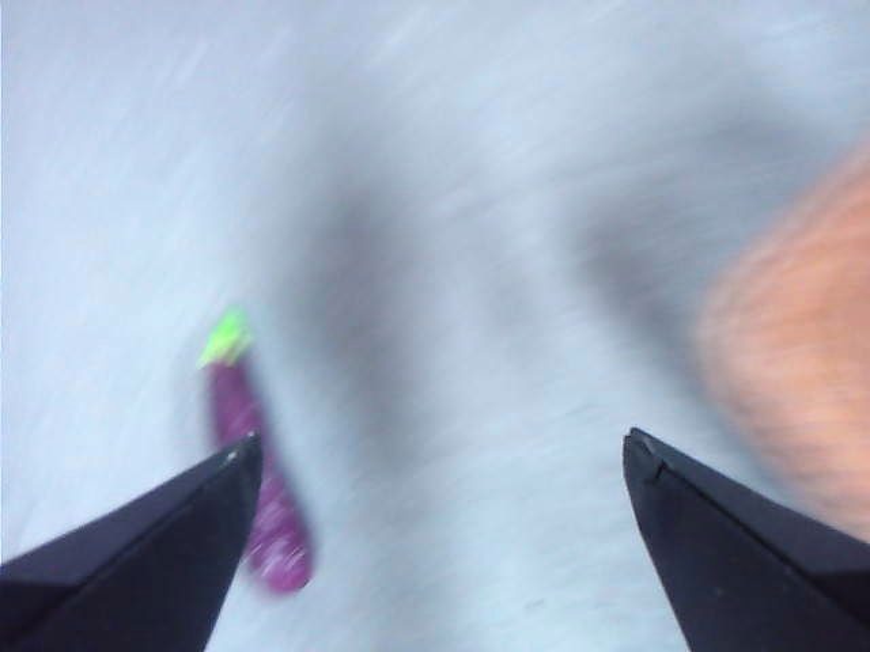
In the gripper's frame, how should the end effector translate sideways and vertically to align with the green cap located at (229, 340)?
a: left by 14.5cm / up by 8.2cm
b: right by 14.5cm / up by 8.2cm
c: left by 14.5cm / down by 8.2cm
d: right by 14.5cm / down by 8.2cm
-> c
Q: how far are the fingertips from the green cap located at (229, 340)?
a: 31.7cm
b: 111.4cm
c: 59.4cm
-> a
